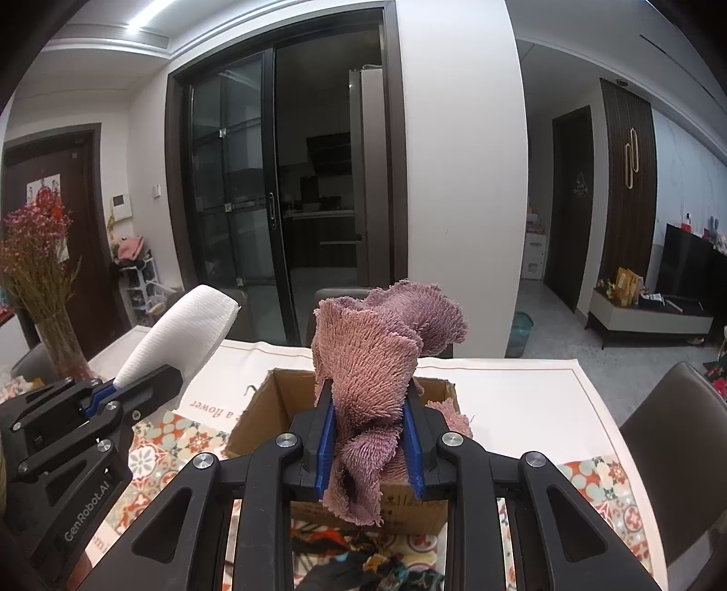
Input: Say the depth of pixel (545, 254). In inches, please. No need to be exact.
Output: About 115 inches
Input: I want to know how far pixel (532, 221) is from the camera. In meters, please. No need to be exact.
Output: About 3.05 meters
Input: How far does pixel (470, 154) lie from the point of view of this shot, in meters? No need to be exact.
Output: About 1.07 meters
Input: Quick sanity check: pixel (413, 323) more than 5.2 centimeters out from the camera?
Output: Yes
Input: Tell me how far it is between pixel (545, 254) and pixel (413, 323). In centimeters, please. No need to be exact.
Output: About 363 centimeters
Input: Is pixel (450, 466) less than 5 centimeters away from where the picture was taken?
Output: No
